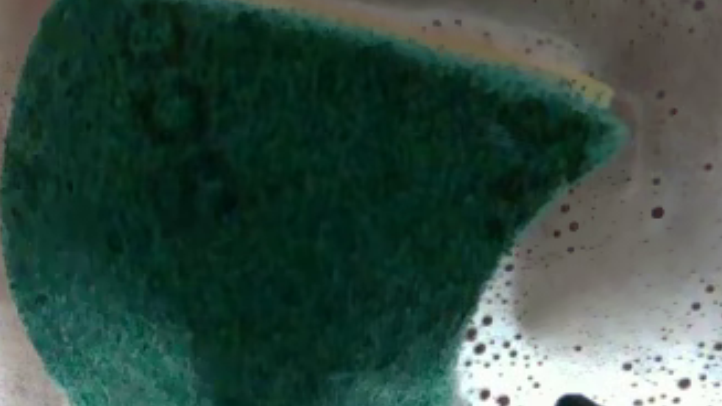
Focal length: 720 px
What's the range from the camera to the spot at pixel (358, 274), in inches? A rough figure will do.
3 in
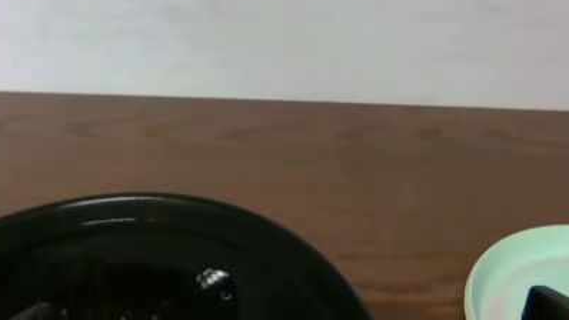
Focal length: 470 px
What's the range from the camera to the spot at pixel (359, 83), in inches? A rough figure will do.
23 in
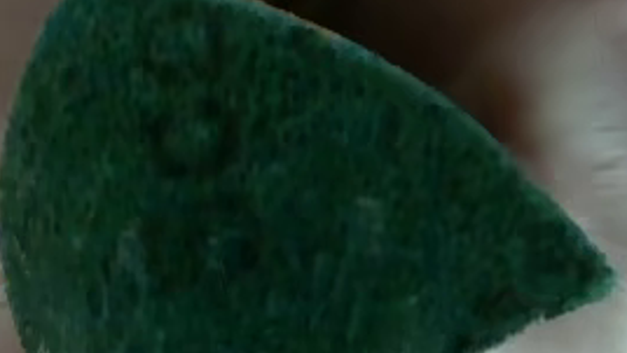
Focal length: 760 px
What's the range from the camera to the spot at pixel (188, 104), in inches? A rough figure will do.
3 in
